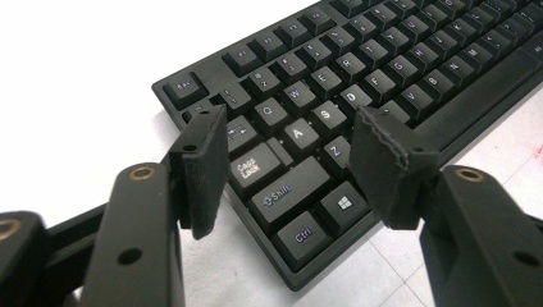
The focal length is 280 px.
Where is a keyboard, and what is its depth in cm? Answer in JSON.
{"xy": [432, 60], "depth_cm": 16.2}
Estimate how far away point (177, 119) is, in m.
0.14
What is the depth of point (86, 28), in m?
0.19
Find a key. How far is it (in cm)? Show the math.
Pixel: (283, 198)
Opposite edges: (256, 219), (323, 169)
Size in the image = sqrt((323 - 256)^2 + (219 - 169)^2) = 84 px
Actual size: about 3.8 cm
Depth = focal length * actual size / size in the image = 280 * 3.8 / 84 = 12.7 cm
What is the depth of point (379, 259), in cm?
13.1
